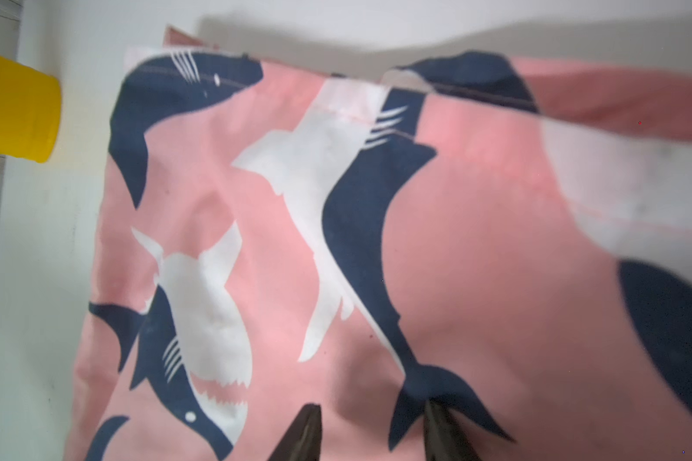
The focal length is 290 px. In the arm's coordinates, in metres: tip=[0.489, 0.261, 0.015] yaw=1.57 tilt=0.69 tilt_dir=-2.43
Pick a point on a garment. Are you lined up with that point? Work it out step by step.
Garment: pixel (364, 249)
Where the gripper would land if it went straight down: (375, 413)
Offset right in the image: about 0.000 m
Offset up in the image: about 0.052 m
Image right, in the arm's axes = (cos(yaw), sin(yaw)) = (cos(1.57), sin(1.57)) = (0.001, 1.000)
Image up, in the arm's axes = (-sin(yaw), cos(yaw)) = (-1.000, 0.001)
Move = offset right * image right + offset up * image up = 0.000 * (0.001, 1.000) + 0.052 * (-1.000, 0.001) = (-0.052, 0.000) m
Target = tip + move = (0.489, 0.261) + (-0.052, 0.000) = (0.437, 0.261) m
Length of the move = sqrt((-0.052)^2 + 0.000^2) = 0.052 m
Lined up (within 0.02 m)? 0.052 >= 0.02, so no
